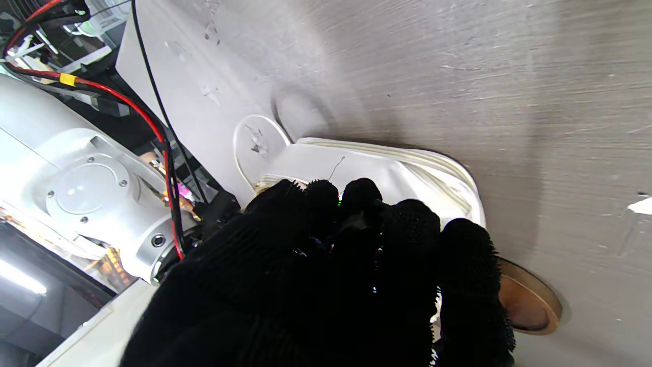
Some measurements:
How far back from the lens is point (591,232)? 18.2 cm.
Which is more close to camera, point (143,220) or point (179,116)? Point (143,220).
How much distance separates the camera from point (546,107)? 14.9 cm.
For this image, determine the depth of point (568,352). 29.9 cm.
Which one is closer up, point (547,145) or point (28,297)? Point (547,145).
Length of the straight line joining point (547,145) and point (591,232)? 7.3 cm.
